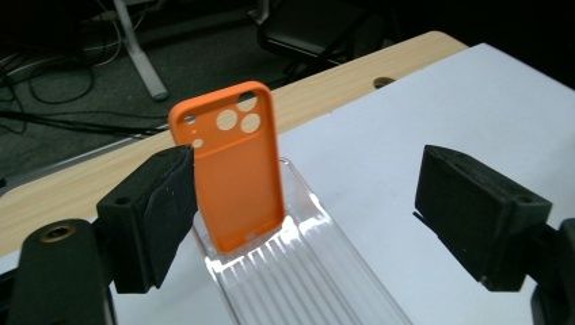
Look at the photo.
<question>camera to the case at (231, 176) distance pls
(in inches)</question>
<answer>9.4 in</answer>
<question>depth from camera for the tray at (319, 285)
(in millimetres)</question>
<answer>270 mm</answer>
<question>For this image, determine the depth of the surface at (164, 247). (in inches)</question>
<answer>3.1 in</answer>
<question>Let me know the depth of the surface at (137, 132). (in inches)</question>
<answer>46.8 in</answer>
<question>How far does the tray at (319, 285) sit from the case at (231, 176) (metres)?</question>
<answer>0.129 m</answer>
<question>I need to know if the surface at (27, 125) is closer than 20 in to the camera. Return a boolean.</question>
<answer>false</answer>
